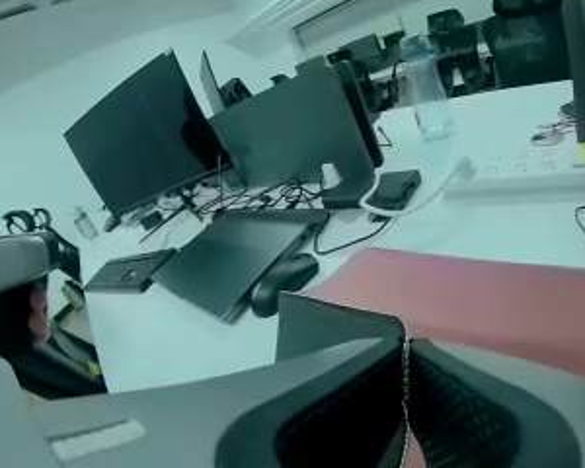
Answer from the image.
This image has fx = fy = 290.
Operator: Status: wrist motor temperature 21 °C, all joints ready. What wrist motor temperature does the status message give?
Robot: 21 °C
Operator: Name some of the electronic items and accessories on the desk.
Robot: Monitors, mouse, cables, power strip
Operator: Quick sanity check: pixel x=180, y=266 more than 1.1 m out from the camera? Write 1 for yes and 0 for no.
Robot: 0
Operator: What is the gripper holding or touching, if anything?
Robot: The edge of the pink mat
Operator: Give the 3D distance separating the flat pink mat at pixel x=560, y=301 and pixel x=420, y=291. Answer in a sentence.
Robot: I get 0.145 m.
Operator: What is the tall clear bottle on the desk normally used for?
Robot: Holding drinks such as water
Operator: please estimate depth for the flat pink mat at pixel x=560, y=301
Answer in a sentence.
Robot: The camera is 0.185 m from the flat pink mat at pixel x=560, y=301.
